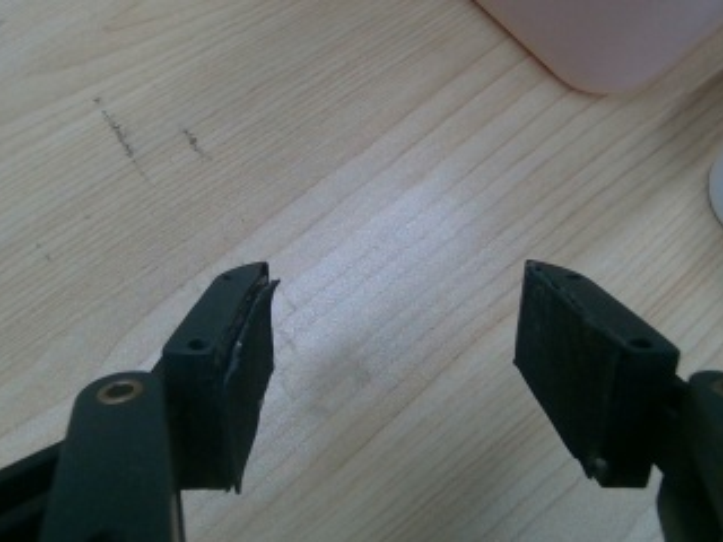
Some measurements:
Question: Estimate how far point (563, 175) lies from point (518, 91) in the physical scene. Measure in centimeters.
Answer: About 3.5 cm

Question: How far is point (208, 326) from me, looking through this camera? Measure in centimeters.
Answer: About 7.6 cm

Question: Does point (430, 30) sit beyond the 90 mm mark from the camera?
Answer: Yes

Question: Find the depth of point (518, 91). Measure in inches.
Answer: About 6.9 in

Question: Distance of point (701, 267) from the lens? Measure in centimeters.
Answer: About 16.0 cm

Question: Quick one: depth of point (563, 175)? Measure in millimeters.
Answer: About 168 mm

